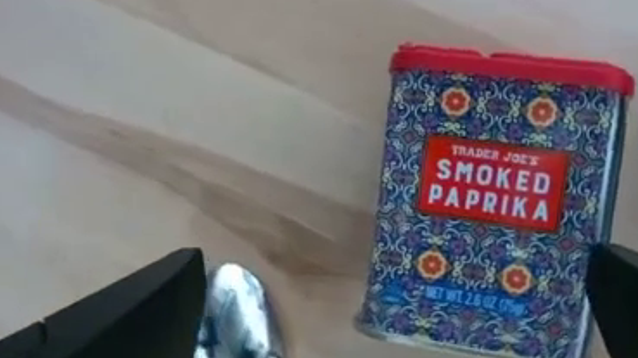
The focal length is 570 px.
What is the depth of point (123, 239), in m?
0.21
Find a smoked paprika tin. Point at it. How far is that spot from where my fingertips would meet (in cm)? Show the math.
Where the fingertips would meet: at (411, 277), depth ≈ 10.9 cm
Smoked paprika tin: at (504, 121), depth ≈ 14.8 cm
Forward = object depth − fingertip depth = 14.8 − 10.9 = 3.9 cm
Right of the fingertips ≈ 2.8 cm
Down from the fingertips ≈ -3.4 cm
Distance = √(forward² + right² + down²) = √(3.9² + 2.8² + (-3.4)²) = 5.9 cm
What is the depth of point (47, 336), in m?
0.07
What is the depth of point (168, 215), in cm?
21.2
